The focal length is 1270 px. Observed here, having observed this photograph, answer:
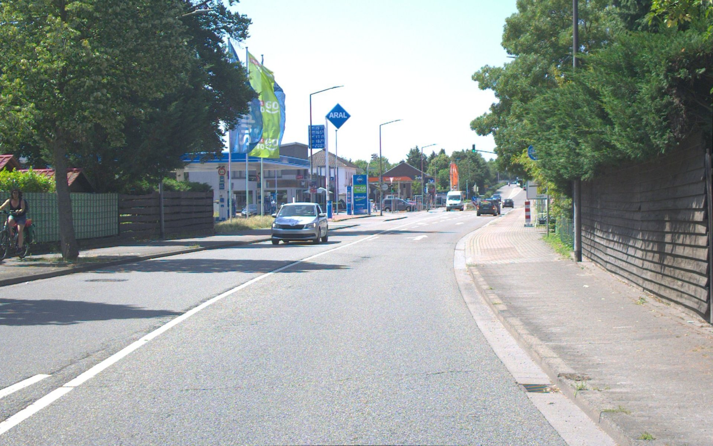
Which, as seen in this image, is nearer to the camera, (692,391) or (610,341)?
(692,391)

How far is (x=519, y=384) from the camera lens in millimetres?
10567

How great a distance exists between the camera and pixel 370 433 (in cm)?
812

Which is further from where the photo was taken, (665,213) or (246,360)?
(665,213)

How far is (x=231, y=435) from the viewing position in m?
8.01

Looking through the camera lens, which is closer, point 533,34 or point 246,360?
point 246,360

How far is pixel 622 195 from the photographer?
2260 cm

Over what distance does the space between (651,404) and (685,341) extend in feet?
13.0

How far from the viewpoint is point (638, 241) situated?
2039 cm

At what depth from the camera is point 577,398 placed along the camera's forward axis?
32.1 ft

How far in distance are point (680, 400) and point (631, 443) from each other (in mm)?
1523

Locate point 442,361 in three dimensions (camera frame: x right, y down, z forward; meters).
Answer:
(0.83, 1.33, 11.96)

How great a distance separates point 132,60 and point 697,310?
55.8ft

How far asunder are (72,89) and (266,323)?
15.8m

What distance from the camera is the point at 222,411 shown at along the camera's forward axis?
8946 millimetres

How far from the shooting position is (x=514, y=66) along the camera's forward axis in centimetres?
5224

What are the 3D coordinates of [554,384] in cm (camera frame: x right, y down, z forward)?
(169, 139, 1069)

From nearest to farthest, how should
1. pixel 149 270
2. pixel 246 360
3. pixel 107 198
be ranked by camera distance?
pixel 246 360, pixel 149 270, pixel 107 198

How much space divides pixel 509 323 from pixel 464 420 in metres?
7.25

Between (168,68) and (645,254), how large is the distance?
14.9 metres

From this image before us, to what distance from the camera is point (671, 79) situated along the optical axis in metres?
13.7

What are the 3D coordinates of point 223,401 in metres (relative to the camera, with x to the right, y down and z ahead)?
(-0.97, 1.35, 9.45)

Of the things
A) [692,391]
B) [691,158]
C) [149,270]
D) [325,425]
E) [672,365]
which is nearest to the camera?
[325,425]
